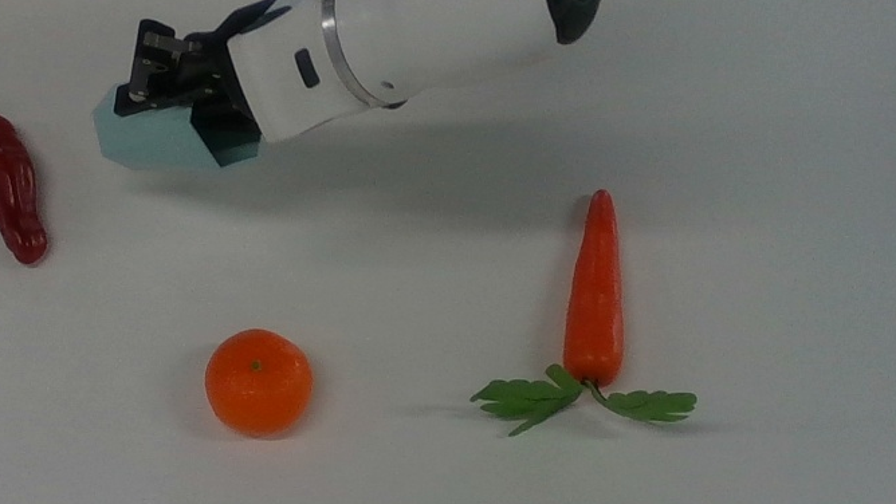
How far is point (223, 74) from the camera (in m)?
0.74
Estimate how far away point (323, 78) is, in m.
0.68
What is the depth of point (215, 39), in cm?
74.2
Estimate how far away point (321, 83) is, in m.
0.68
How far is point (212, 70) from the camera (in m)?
0.76
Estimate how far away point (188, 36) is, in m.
0.76
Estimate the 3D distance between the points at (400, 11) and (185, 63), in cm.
17.2
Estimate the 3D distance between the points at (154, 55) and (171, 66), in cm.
4.9
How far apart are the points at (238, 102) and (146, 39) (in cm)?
7.0
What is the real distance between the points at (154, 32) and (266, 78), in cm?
12.8
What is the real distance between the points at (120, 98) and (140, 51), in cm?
8.7
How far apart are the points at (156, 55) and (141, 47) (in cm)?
1.7
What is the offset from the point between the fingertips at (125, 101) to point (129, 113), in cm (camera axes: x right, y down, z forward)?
0.4, 1.0, -0.6
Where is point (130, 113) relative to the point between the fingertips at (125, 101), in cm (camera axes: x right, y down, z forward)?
0.5, 1.0, -0.6
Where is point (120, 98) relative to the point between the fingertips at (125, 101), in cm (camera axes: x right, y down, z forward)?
-0.1, 0.2, -1.9
